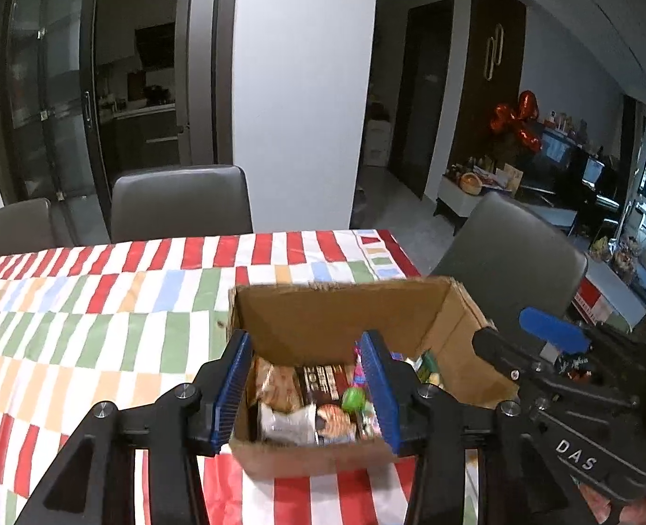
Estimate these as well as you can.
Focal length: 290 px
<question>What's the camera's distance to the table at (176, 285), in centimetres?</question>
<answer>About 45.1 centimetres</answer>
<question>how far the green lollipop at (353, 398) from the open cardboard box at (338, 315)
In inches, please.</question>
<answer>About 3.6 inches</answer>
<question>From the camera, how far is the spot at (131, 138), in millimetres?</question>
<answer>About 2538 millimetres</answer>
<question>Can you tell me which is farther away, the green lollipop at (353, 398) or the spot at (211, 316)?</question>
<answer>The spot at (211, 316)</answer>
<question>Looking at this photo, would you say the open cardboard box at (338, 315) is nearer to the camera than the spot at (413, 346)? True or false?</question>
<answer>True</answer>
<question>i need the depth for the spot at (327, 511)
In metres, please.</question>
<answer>About 0.211 metres</answer>
